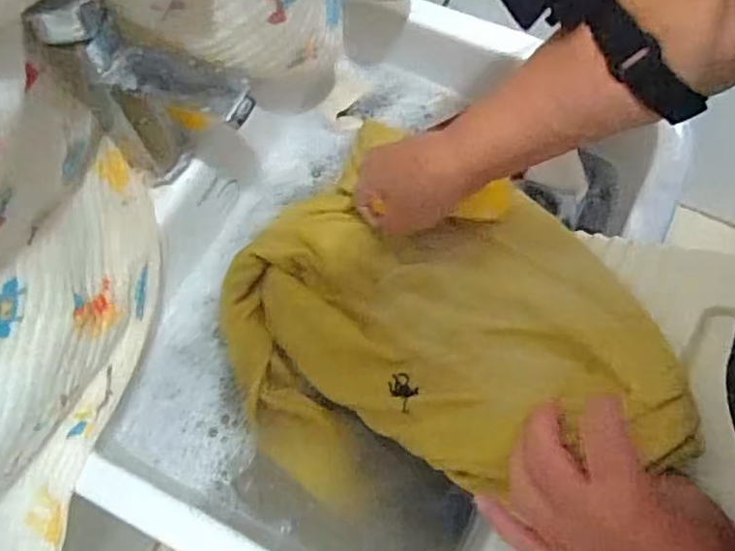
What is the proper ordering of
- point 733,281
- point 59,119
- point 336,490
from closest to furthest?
point 733,281
point 59,119
point 336,490

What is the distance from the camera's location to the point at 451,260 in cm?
52.1

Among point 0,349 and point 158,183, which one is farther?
point 158,183

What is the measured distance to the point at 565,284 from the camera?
1.481 ft

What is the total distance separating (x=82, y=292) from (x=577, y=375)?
14.04 inches

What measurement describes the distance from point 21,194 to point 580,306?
38.3 centimetres

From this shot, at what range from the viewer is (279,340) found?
567 mm

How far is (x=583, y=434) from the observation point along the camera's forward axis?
1.162ft

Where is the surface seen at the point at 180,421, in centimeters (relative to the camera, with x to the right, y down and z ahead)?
(-15.8, 12.4, 55.4)

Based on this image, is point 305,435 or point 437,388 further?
point 305,435

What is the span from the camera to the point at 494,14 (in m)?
1.092

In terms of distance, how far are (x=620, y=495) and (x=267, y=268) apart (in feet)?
1.176

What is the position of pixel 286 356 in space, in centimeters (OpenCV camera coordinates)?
(-7.0, 7.0, 56.4)

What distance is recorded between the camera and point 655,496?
314 mm

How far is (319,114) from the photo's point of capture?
64.7 cm

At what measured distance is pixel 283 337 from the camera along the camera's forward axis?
0.566 metres

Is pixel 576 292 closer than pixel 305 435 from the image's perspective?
Yes

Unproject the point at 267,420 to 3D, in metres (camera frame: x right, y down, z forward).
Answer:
(-0.084, 0.123, 0.549)

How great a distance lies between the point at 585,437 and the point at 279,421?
27.7 centimetres

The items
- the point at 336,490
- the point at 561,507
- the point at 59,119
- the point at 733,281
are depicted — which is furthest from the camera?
the point at 336,490

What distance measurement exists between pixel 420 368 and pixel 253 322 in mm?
168

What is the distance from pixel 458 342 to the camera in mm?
473

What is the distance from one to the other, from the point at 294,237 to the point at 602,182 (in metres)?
0.286
